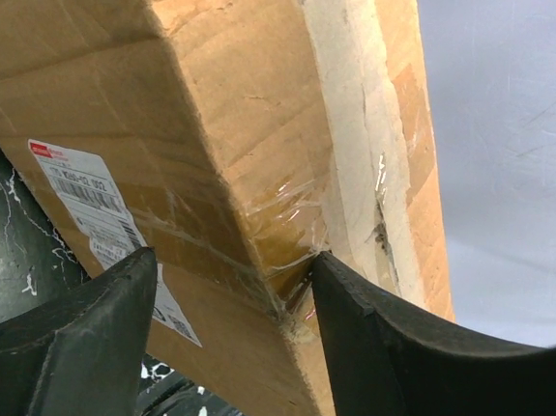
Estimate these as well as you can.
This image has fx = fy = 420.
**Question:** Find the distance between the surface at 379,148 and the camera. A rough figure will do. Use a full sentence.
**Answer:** The surface at 379,148 is at a depth of 168 millimeters.

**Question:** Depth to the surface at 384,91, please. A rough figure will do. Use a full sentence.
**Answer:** In camera coordinates, the surface at 384,91 has a depth of 165 millimeters.

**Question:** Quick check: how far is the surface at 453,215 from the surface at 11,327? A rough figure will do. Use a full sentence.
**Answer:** In the real scene, the surface at 453,215 and the surface at 11,327 are separated by 732 millimeters, point to point.

